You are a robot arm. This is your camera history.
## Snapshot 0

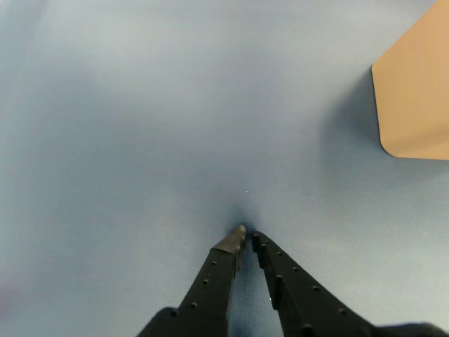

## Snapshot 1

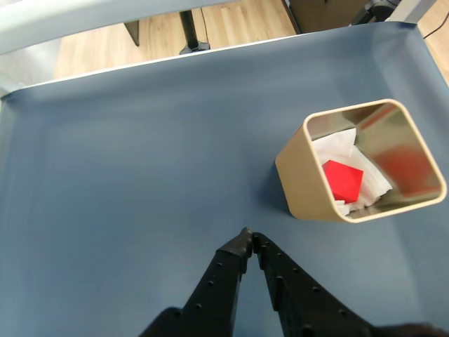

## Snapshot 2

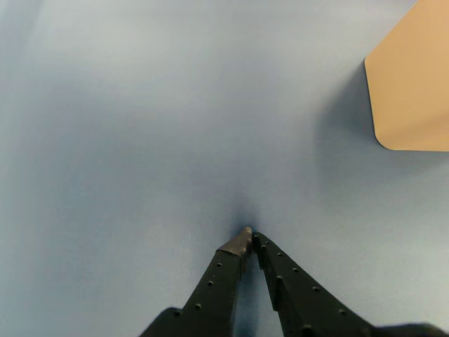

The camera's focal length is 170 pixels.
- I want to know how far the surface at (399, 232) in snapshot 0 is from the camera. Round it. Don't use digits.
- twelve centimetres
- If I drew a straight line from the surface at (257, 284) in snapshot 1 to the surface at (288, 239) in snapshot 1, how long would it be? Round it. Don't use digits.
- six centimetres
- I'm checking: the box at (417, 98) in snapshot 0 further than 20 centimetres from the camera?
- no
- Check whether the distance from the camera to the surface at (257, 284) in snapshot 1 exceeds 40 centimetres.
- no
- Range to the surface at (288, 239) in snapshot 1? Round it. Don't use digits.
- twenty-one centimetres
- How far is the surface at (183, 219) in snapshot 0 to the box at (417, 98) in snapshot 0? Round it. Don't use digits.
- eighteen centimetres
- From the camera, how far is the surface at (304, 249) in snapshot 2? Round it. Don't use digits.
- twelve centimetres
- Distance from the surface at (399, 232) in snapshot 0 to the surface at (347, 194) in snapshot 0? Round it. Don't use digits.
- four centimetres
